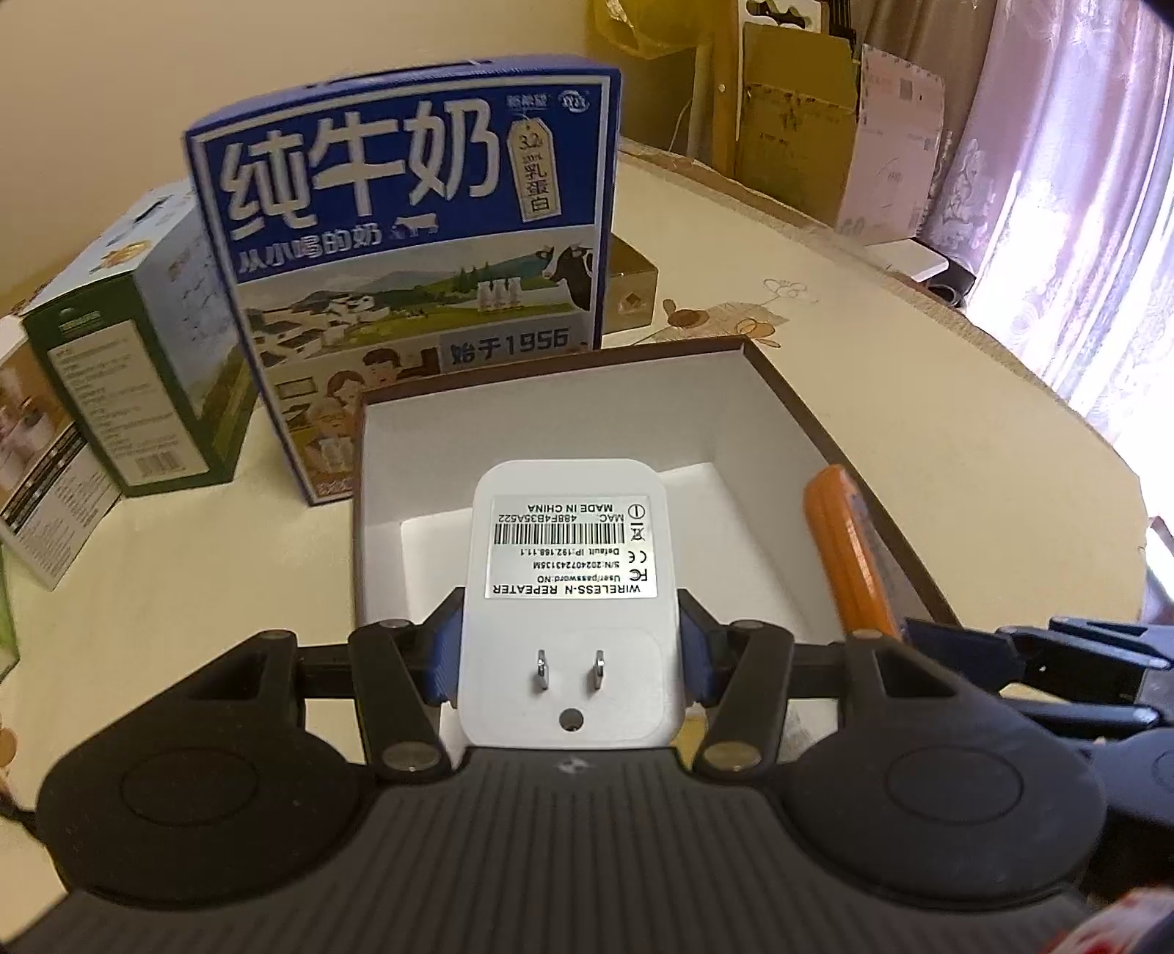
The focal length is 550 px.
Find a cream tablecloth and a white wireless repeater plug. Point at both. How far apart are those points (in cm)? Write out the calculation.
Cream tablecloth: at (918, 353), depth ~ 56.7 cm
White wireless repeater plug: at (569, 558), depth ~ 13.9 cm
Gap in the image plane ~ 45.6 cm
Depth gap = 56.7 - 13.9 = 42.8 cm
Distance = sqrt(gap in the image plane**2 + depth gap**2) = sqrt(45.6**2 + 42.8**2) = 62.5 cm
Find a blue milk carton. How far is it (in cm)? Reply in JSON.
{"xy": [412, 243], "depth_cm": 26.8}
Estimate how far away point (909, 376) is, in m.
0.530
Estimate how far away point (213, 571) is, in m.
0.335
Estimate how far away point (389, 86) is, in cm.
20.6
